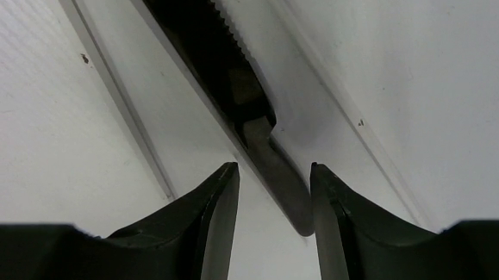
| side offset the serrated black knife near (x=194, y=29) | 1 inch to the left. |
